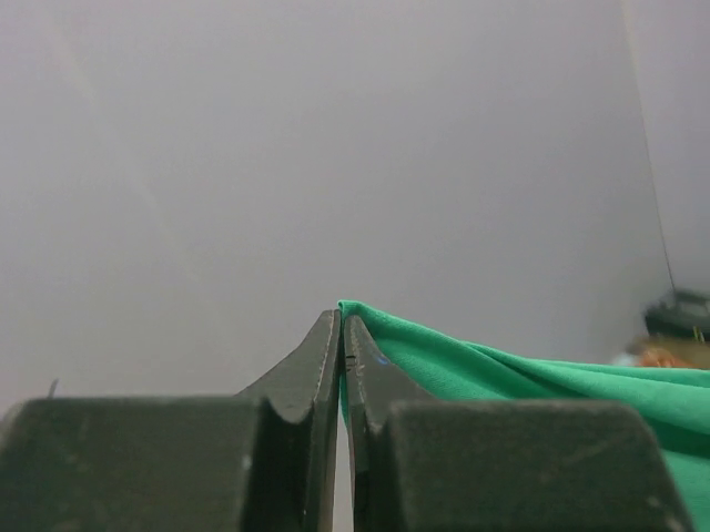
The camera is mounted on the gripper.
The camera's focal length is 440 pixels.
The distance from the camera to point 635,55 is seventy-five centimetres.
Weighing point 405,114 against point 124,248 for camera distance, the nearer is point 124,248.
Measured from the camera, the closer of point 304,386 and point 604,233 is point 304,386.
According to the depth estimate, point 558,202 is seventy-seven centimetres from the camera.
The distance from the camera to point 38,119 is forty-nine centimetres.
